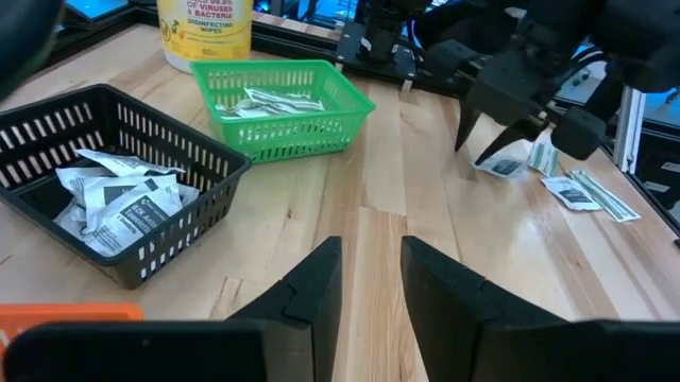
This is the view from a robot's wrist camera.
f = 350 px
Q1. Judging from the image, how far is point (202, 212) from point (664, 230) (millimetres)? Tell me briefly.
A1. The actual distance between point (202, 212) and point (664, 230) is close to 489 millimetres.

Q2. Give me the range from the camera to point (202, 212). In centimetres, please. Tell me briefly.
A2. From where the picture was taken, point (202, 212) is about 22.5 centimetres away.

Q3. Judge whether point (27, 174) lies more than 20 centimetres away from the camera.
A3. Yes

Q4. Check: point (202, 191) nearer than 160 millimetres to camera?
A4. No

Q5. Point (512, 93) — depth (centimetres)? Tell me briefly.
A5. Seen from the camera, point (512, 93) lies at a depth of 27.9 centimetres.

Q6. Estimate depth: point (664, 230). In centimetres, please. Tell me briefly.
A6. The distance from the camera to point (664, 230) is 38.9 centimetres.

